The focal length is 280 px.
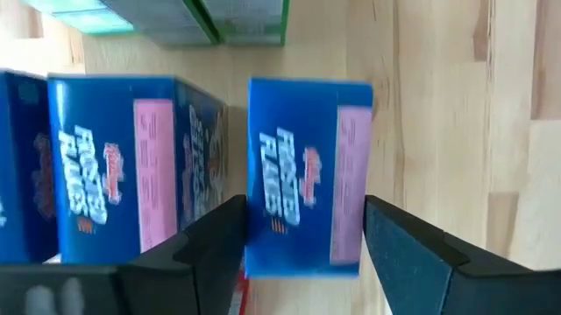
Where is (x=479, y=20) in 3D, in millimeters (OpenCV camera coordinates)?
(180, -128, 256)

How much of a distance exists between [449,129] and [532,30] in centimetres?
11.6

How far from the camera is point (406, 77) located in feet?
0.853

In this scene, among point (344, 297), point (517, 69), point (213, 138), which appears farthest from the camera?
point (517, 69)

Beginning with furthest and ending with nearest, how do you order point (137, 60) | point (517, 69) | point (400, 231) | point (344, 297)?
point (517, 69) → point (344, 297) → point (137, 60) → point (400, 231)

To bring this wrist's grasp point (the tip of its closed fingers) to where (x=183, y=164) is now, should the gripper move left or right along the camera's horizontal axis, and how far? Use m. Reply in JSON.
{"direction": "left", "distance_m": 0.046}

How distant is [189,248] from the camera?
63 mm

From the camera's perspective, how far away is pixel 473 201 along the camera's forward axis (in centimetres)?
27.4

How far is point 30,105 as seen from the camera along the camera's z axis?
0.333 feet

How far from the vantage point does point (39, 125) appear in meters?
0.105

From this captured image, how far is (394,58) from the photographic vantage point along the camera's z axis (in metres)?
0.258

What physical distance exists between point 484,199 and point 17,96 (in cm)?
34.4

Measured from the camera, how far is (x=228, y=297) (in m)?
0.082

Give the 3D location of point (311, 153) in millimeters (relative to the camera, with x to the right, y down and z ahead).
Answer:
(10, -2, 96)

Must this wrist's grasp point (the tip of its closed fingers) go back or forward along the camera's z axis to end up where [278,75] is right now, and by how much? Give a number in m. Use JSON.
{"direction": "forward", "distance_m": 0.104}

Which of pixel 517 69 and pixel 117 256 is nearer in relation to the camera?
pixel 117 256

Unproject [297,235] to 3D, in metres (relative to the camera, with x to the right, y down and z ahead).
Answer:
(0.005, 0.026, 0.099)

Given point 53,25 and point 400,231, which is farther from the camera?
point 53,25

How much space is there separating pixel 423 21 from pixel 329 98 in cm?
22.3

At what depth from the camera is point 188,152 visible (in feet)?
0.367

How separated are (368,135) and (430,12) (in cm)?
22.7

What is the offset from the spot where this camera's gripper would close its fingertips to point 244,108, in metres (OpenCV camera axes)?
(-0.038, -0.058, 0.106)

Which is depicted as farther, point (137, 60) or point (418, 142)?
point (418, 142)

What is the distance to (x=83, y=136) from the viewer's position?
93 millimetres

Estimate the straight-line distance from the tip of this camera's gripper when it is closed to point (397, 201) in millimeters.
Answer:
193

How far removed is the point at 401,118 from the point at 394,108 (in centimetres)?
1.2

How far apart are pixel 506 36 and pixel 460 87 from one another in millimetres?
61
